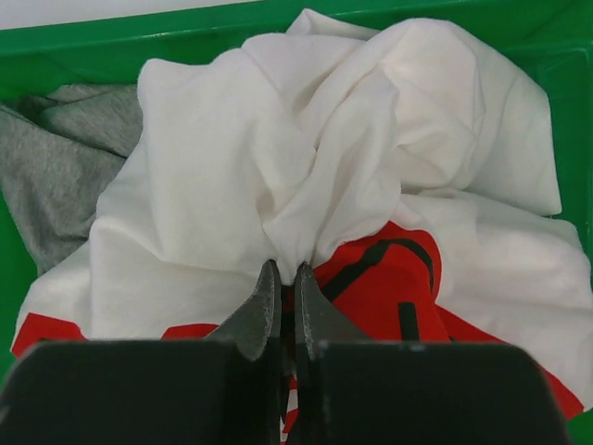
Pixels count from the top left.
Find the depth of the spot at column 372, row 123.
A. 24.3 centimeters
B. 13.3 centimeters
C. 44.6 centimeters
B. 13.3 centimeters
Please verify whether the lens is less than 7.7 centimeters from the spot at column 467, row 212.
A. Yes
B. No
B. No
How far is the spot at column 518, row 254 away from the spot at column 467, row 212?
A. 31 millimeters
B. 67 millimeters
A. 31 millimeters
